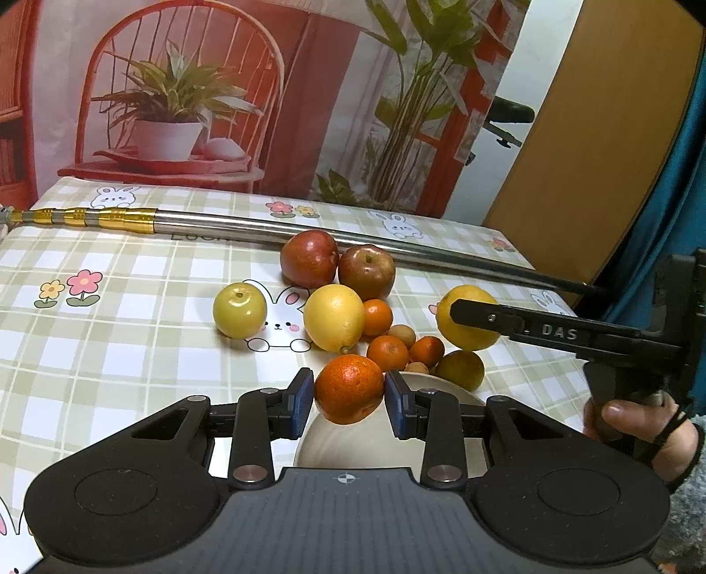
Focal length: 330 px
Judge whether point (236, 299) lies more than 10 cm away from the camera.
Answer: Yes
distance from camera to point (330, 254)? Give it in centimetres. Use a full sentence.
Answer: Point (330, 254) lies at roughly 32.2 cm from the camera.
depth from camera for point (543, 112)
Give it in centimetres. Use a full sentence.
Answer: Point (543, 112) lies at roughly 53.7 cm from the camera.
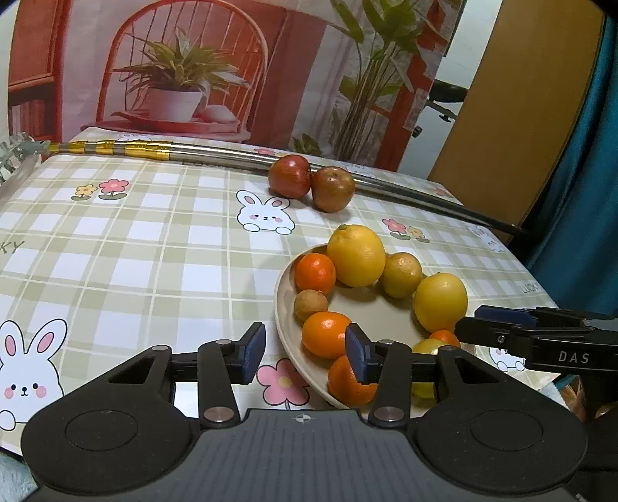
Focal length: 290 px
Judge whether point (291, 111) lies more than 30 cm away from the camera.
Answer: Yes
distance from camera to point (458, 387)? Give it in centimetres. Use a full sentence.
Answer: Point (458, 387) lies at roughly 6.5 cm from the camera.
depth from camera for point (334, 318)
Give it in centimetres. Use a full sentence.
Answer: Point (334, 318) lies at roughly 19.3 cm from the camera.
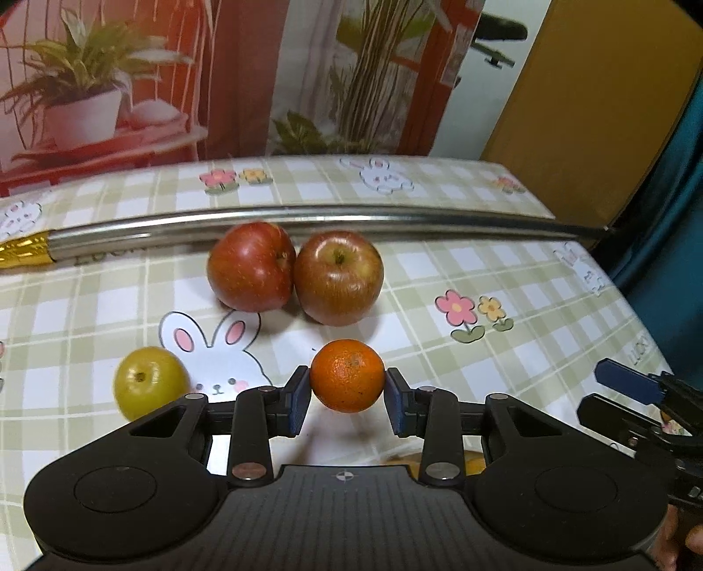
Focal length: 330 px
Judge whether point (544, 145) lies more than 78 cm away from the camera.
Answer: No
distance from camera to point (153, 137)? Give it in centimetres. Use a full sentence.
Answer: Point (153, 137) lies at roughly 42.6 cm from the camera.
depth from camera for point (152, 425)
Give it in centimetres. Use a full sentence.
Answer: Point (152, 425) lies at roughly 7.2 cm from the camera.
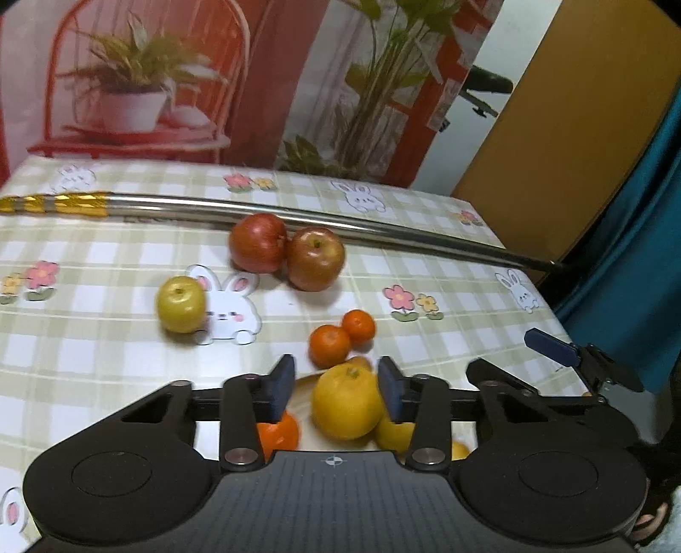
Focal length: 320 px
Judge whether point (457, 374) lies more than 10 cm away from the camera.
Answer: Yes
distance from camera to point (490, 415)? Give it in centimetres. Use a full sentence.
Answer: Point (490, 415) lies at roughly 7.0 cm from the camera.
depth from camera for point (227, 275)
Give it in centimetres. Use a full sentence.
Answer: Point (227, 275) lies at roughly 30.3 cm from the camera.
